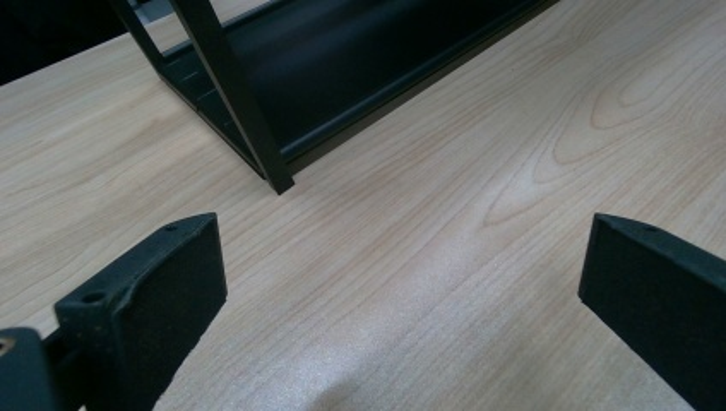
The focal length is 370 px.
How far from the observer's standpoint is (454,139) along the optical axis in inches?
5.48

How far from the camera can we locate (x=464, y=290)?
98 millimetres

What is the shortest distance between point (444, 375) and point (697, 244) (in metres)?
0.074

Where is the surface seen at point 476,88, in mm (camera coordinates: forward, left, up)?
(159, -50, 50)

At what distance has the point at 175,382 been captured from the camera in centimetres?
9.5

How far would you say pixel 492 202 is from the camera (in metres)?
0.115

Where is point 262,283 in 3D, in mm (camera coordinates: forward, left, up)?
(111, 29, -23)

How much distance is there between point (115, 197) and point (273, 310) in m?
0.097

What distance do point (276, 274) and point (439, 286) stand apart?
48 mm

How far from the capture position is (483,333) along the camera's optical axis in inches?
3.51

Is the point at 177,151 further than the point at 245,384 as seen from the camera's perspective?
Yes

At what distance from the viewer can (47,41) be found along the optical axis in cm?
130.8

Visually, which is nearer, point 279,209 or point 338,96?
point 279,209

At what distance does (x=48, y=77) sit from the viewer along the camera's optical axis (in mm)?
267

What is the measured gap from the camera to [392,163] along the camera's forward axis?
136 millimetres

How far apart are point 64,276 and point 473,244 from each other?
13.7 centimetres

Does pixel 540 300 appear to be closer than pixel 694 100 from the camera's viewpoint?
Yes
